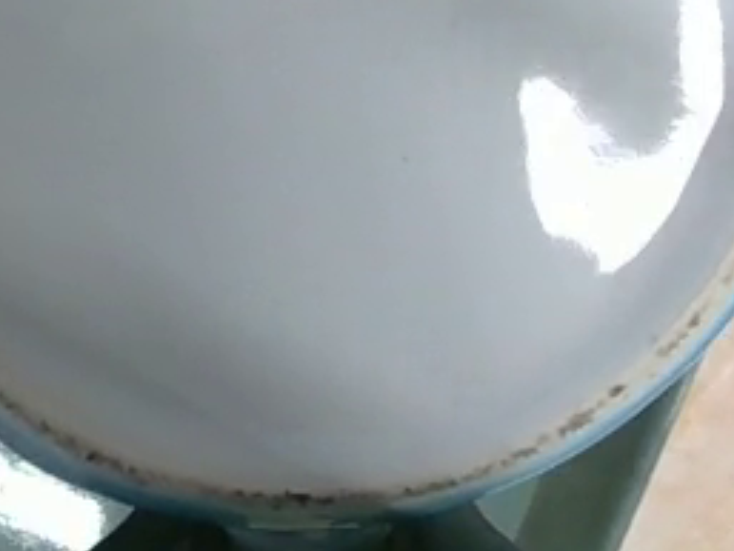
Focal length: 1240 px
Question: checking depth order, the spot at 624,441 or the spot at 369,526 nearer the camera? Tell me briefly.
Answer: Pretty sure it's the spot at 369,526.

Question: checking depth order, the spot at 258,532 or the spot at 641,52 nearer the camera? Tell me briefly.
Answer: Pretty sure it's the spot at 641,52.

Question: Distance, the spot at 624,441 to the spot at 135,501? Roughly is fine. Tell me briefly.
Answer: Roughly 13 cm.

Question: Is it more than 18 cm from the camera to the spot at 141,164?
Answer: No.

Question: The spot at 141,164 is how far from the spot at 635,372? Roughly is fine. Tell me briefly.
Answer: It's about 4 cm.

